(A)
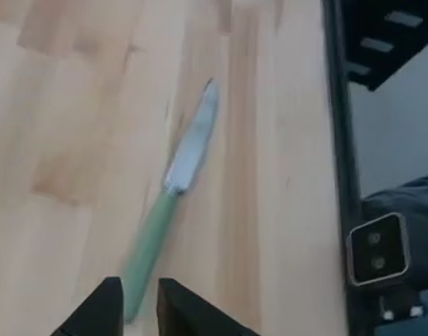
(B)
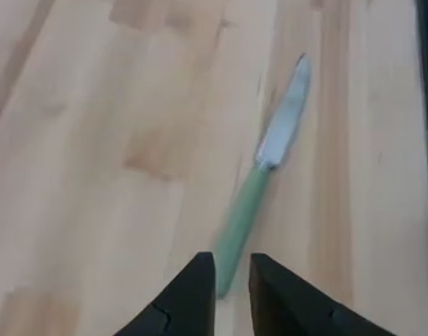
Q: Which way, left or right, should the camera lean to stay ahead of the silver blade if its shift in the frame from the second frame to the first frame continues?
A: left
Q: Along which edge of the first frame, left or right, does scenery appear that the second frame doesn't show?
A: right
